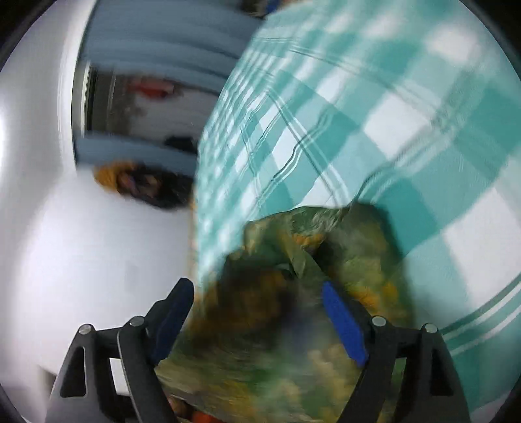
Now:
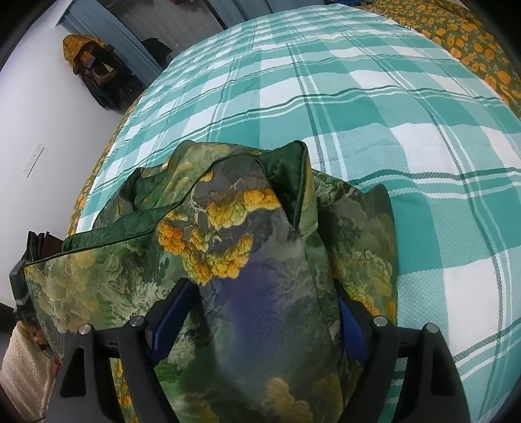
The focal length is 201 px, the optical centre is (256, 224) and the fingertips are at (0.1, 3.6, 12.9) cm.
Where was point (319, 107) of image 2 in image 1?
[312, 147]
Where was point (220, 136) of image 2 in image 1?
[267, 208]
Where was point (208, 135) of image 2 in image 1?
[260, 211]
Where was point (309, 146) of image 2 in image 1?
[317, 188]
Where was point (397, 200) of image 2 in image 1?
[385, 197]
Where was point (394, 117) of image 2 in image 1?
[361, 114]
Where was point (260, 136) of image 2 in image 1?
[291, 196]
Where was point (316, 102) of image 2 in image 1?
[308, 142]
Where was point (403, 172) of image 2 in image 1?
[383, 165]
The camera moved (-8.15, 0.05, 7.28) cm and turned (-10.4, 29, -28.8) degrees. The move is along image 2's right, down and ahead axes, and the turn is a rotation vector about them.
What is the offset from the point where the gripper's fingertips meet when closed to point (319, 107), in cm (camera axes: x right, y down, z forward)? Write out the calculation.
Match in image 1: (312, 147)
Lens distortion: noticeable, but triangulation still works here
With the camera's turn undone = (312, 147) rotated by (10.4, -29, 28.8) degrees = (253, 122)
Parallax in x = 253 - 319 = -66 px
Pixels from centre = 253 - 256 = -3 px
Depth = (focal length * move right - pixels from centre * move ahead) / parallax = (201 * (-8.15) - (-3) * 7.28) / (-66) = (-1638.15 - (-21.84)) / (-66) = -1616.31 / (-66) = 24.5 cm
Right of the camera: about 9.0 cm
Down from the camera: about -16.8 cm
Offset = (right, down, depth) - fingertips = (9.0, -16.8, 24.5) - (0.1, 3.6, 12.9) = (8.9, -20.4, 11.6) cm
Would the fingertips close on that exact spot? no
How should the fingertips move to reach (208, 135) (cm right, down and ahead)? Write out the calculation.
Match in image 1: (260, 211)
Lens distortion: too large to triangulate
Depth by eye: about 30.6 cm
Right of the camera: about -8.1 cm
Down from the camera: about -14.8 cm
Offset = (right, down, depth) - fingertips = (-8.1, -14.8, 30.6) - (0.1, 3.6, 12.9) = (-8.2, -18.4, 17.7) cm
Would the fingertips close on that exact spot? no
